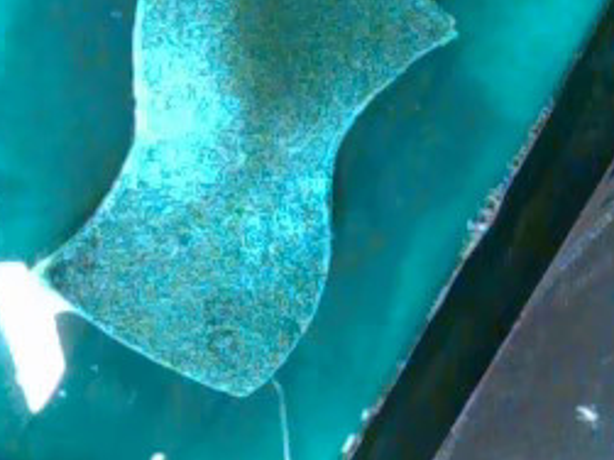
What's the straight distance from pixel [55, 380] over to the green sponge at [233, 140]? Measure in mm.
The estimated distance from the green sponge at [233, 140] to pixel [55, 380] is 89 mm.
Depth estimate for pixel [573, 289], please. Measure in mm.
The z-distance from the camera to pixel [573, 289] is 238 mm.
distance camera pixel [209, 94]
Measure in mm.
From the viewpoint of this photo, pixel [209, 94] is 217 mm away.
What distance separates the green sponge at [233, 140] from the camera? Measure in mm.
The z-distance from the camera to the green sponge at [233, 140] is 219 mm.
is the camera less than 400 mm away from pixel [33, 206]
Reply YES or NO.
YES
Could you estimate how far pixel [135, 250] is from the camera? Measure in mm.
The distance between the lens and pixel [135, 250] is 226 mm.
